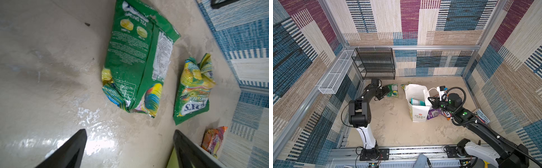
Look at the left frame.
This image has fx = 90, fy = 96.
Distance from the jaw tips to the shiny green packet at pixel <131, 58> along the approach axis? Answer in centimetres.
~6.6 cm

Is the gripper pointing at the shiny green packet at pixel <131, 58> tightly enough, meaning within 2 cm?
No

